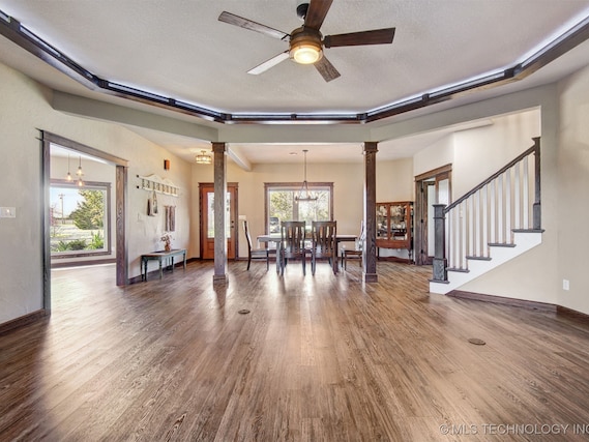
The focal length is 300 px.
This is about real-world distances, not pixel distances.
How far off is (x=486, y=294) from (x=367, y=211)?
211 cm

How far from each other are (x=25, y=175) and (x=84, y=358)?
2.21 metres

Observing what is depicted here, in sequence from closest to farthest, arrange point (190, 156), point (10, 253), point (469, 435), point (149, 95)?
point (469, 435), point (10, 253), point (149, 95), point (190, 156)

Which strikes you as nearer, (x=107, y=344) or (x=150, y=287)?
(x=107, y=344)

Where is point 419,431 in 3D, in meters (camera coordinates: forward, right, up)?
(1.48, 0.63, -1.06)

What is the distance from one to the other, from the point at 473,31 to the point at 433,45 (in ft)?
1.07

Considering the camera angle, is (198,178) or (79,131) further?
(198,178)

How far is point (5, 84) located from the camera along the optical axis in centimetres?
296

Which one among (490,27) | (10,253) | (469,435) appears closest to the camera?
(469,435)

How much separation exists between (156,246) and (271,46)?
15.1ft

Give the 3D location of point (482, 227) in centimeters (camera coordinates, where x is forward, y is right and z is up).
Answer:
(407, 262, -9)

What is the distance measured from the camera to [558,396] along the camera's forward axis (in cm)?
175

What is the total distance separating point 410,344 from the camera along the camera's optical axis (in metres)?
2.52

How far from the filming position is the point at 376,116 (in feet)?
14.8

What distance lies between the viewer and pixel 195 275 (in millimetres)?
5824

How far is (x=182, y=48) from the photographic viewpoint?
2823 mm

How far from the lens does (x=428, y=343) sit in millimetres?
2544

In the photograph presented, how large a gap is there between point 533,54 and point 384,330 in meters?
3.12

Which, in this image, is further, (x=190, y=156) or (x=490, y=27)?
(x=190, y=156)

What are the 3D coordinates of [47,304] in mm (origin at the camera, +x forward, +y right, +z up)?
(3461, -2874, -975)

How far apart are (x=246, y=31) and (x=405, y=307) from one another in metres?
3.37

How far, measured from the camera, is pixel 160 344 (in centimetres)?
257

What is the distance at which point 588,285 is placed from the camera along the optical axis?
3.02 meters
